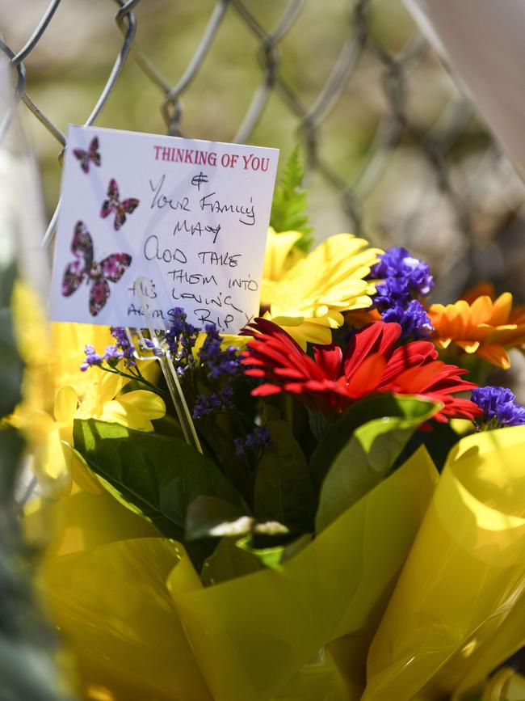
- the handwritten note width across (cm): 9.3
- nearer of the yellow gerbera daisy at column 317, row 285 and the red gerbera daisy at column 354, row 369: red gerbera daisy
- the metal card stake distance from viewpoint (cm): 49.1
- distance between the yellow gerbera daisy at column 317, row 285 and the red gerbera daisy at column 354, row 369 (cm): 8.4
- viewer distance to the green leaf at column 151, row 470 (cm): 48.0
